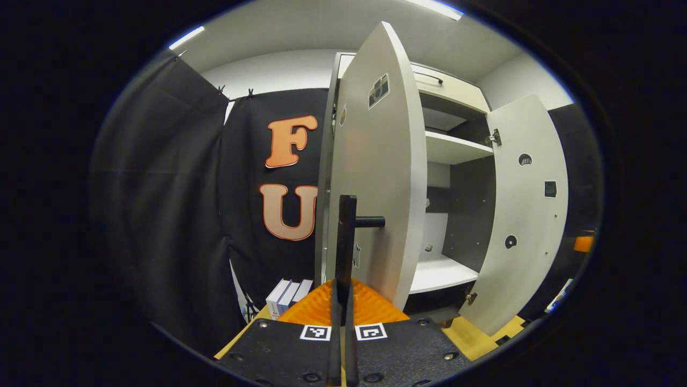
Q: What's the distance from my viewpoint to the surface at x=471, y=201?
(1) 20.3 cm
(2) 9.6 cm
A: 1
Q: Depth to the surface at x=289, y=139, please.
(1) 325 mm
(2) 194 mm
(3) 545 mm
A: 1
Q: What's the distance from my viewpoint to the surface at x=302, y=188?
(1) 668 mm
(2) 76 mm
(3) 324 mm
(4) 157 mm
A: 3
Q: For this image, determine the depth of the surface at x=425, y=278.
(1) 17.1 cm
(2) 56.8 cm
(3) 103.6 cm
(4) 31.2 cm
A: 1
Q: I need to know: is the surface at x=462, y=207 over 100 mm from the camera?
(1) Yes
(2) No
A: 1
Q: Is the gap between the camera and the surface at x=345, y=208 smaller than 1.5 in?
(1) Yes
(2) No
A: 2
